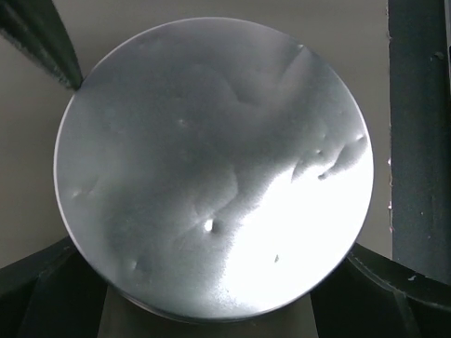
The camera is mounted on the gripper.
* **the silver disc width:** 80 millimetres
